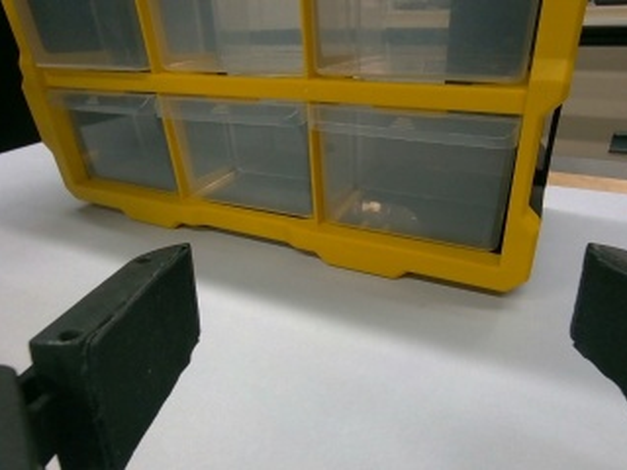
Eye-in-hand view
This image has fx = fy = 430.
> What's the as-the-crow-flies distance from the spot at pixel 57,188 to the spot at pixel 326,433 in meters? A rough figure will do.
0.41
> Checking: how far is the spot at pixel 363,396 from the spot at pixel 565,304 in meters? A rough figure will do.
0.13
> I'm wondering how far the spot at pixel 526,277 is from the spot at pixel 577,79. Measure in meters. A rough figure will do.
1.22
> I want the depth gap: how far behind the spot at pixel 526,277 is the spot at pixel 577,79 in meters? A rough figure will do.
0.92
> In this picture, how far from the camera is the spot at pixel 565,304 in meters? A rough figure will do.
0.23
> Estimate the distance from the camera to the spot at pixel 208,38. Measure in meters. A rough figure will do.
0.27
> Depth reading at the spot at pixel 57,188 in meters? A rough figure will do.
0.46
